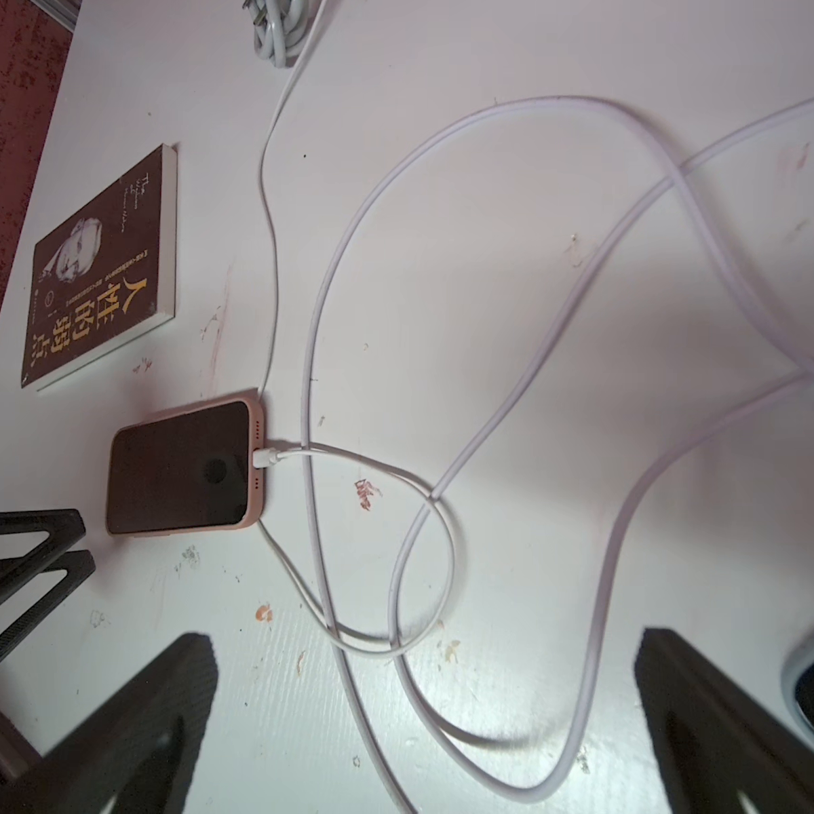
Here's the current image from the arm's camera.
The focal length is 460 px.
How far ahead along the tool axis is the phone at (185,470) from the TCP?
18.8 centimetres

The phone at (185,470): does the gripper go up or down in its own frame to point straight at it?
down

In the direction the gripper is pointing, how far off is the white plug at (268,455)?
16.5 centimetres

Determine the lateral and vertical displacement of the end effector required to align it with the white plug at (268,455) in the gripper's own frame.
left 9.1 centimetres, then down 6.0 centimetres

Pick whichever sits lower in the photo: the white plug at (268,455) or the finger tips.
the finger tips

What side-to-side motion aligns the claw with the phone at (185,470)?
left 15.7 centimetres

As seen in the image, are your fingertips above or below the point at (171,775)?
above

